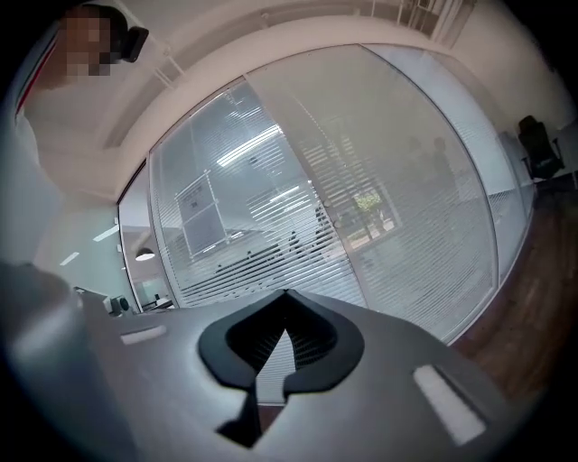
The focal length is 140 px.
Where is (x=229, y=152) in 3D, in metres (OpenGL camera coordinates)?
(-0.284, 0.357, -0.564)

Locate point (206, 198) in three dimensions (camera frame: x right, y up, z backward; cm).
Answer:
(-39.6, 14.4, -57.7)

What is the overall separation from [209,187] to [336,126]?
2.065 ft

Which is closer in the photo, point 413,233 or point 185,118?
point 413,233

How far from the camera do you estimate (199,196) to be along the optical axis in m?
0.58

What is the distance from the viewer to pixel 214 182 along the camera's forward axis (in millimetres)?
573

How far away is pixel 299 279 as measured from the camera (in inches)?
19.79

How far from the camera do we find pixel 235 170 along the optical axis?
55.6 cm

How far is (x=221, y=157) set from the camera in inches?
22.48

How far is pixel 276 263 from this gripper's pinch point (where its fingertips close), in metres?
0.42

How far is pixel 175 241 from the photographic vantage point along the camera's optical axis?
0.60 metres

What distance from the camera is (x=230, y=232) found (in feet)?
1.81

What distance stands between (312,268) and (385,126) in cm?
66.8

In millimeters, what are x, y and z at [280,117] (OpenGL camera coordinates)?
(-44, 503, -516)

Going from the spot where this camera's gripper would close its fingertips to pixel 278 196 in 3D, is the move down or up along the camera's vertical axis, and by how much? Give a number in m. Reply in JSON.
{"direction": "up", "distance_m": 0.179}

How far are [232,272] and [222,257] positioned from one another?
7.7 cm

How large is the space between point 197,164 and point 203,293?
66.2 centimetres

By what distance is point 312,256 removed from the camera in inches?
19.51

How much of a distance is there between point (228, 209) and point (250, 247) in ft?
0.63

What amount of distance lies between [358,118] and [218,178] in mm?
679

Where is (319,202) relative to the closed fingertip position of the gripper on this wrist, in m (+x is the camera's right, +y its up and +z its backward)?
(0.115, 0.149, -0.384)

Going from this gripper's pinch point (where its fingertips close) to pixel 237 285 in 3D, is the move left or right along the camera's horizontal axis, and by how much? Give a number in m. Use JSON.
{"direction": "left", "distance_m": 0.222}

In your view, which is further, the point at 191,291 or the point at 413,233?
the point at 191,291

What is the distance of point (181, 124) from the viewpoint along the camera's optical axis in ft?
2.10

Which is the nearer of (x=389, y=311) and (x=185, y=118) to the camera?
(x=389, y=311)
